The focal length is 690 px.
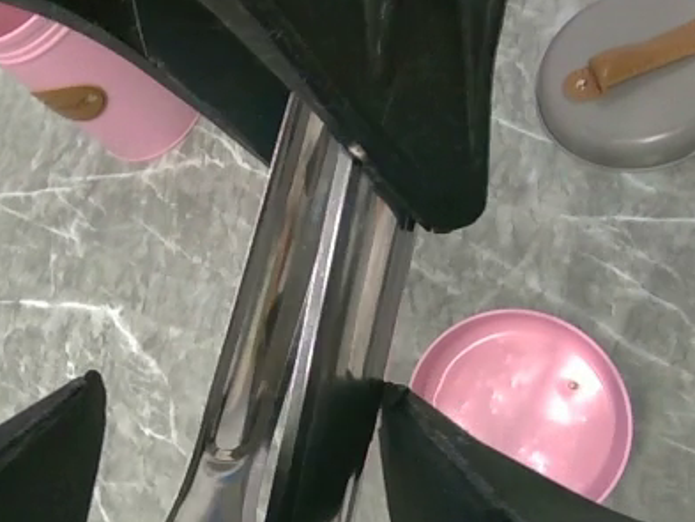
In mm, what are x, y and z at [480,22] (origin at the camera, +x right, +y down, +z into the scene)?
(23, -43, 131)

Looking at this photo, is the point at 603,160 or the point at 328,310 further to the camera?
the point at 603,160

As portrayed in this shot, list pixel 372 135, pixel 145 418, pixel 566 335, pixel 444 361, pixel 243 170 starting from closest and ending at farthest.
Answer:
pixel 372 135 → pixel 566 335 → pixel 444 361 → pixel 145 418 → pixel 243 170

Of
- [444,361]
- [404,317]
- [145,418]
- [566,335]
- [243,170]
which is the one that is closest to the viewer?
[566,335]

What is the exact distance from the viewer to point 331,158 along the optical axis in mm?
134

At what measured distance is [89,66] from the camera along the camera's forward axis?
17.22 inches

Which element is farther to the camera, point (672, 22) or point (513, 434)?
point (672, 22)

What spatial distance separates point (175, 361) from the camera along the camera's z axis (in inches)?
18.34

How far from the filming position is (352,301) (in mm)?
137

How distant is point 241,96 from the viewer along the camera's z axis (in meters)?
0.164

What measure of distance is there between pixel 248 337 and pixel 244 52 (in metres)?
0.070

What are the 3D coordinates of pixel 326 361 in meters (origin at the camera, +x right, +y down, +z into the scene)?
(-0.004, 0.020, 0.134)

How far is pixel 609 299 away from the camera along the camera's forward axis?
1.289ft

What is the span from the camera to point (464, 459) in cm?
10.0

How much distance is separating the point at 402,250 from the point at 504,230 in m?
0.290

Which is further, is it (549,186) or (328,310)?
(549,186)

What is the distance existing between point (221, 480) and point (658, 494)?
0.291 m

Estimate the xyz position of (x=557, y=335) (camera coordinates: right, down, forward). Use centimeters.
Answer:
(10.7, 3.9, 36.6)

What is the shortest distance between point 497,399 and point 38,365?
341 millimetres

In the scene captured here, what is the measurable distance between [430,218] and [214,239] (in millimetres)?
368

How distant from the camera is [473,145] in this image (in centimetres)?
13.9

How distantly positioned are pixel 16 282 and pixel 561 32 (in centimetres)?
43.5

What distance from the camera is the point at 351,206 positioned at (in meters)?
0.134
